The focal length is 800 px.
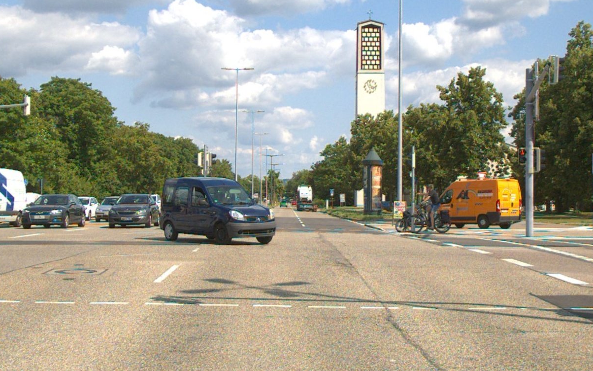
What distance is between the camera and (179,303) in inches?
410

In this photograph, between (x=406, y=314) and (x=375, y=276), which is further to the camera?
(x=375, y=276)

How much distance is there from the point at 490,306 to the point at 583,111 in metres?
48.4

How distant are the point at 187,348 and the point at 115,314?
2101 mm

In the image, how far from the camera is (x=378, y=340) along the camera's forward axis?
8.14m

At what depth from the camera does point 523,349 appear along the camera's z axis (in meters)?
7.74

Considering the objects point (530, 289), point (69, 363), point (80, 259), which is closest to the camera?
point (69, 363)

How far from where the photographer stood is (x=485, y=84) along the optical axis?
5561 cm

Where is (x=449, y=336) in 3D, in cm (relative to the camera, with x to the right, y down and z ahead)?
(160, 150, 835)

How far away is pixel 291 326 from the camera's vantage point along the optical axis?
876 cm

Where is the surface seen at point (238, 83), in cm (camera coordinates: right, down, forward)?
(-424, -711, 5788)

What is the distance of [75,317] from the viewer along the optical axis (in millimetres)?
8982

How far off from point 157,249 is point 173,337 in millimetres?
11443

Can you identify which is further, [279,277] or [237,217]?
[237,217]

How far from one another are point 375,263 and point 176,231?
8665 millimetres

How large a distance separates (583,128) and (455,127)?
985 cm

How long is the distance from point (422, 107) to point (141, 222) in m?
36.5

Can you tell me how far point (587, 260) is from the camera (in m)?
16.7

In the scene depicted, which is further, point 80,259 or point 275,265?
point 80,259

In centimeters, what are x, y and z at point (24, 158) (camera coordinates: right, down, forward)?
(-2686, -257, 7815)

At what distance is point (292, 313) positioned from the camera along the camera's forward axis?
9723mm

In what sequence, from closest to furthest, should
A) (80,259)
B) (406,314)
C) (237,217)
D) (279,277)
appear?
1. (406,314)
2. (279,277)
3. (80,259)
4. (237,217)

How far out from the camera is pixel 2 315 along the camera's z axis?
9.03 m
